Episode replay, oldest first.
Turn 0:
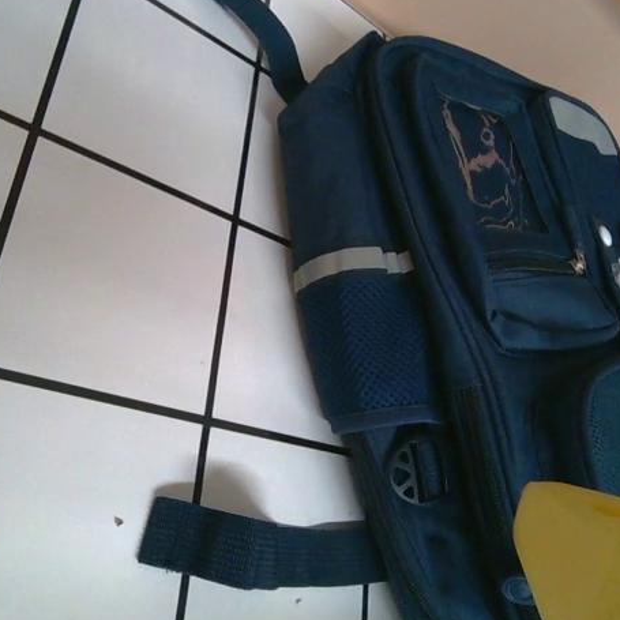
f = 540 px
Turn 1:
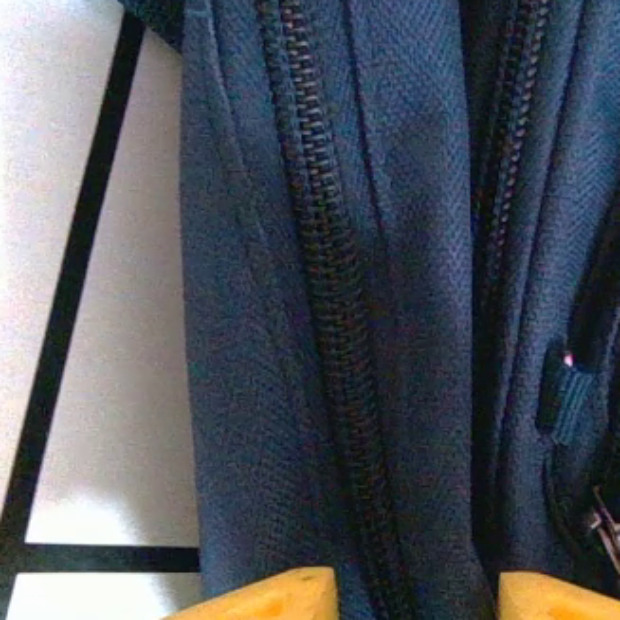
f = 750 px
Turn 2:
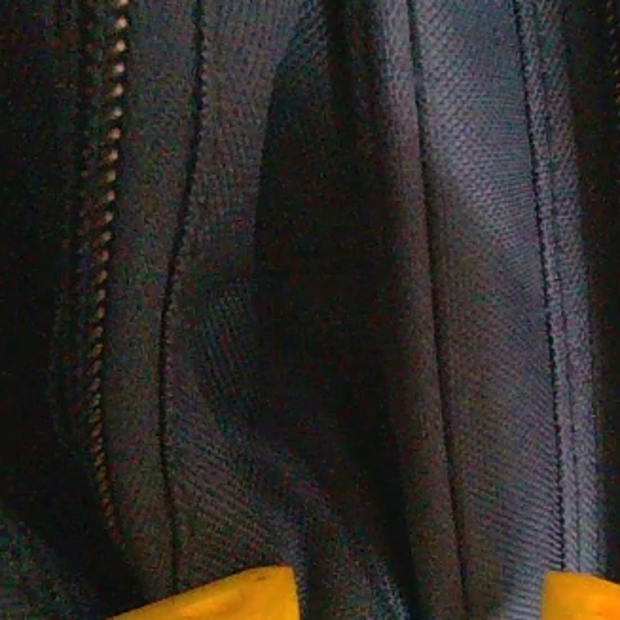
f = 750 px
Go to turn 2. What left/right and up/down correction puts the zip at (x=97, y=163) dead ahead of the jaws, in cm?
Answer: left by 3.0 cm; up by 5.6 cm
